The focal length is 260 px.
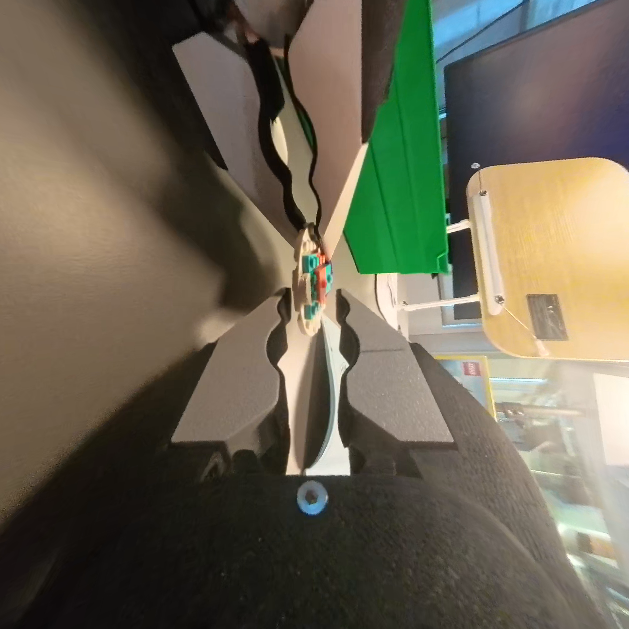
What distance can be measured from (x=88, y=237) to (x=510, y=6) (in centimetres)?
289.1

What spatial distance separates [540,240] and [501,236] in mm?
55

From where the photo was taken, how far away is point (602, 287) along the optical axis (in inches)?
14.82

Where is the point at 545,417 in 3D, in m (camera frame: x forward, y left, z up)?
(0.598, -0.523, -0.233)

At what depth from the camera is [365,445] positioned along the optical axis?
0.233 feet

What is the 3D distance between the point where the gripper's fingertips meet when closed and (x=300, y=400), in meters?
0.082

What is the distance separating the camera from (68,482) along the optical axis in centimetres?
7.3

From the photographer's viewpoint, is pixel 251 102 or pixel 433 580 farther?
pixel 251 102

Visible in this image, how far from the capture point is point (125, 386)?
0.088 meters

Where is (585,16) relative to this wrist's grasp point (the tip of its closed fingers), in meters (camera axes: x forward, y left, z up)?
(0.637, -0.812, 0.878)

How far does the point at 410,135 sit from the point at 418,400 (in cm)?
20.8

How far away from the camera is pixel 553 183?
0.438 m

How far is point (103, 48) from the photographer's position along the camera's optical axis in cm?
9.0

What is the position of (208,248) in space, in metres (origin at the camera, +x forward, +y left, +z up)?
(0.124, 0.050, 0.031)

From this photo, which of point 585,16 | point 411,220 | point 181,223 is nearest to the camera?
point 181,223

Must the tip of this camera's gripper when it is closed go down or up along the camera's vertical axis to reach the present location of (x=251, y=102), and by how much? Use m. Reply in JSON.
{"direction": "up", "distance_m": 0.065}

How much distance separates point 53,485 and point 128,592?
5.2 cm

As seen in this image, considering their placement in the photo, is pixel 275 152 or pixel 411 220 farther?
pixel 411 220

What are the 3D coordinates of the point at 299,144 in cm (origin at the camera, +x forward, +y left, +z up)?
(21.6, 1.2, 13.9)

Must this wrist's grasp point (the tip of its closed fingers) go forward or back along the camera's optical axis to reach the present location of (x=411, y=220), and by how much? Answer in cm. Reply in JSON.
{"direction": "forward", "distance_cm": 10.2}

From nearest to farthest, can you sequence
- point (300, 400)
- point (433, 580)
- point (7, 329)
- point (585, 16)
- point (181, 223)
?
point (433, 580) → point (7, 329) → point (181, 223) → point (300, 400) → point (585, 16)

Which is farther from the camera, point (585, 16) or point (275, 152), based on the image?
point (585, 16)

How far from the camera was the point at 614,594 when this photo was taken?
3.297 metres

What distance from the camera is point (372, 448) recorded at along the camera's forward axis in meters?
0.069

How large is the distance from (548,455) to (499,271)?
6.403m

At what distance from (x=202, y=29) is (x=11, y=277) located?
0.095 meters

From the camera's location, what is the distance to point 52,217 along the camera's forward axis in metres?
0.075
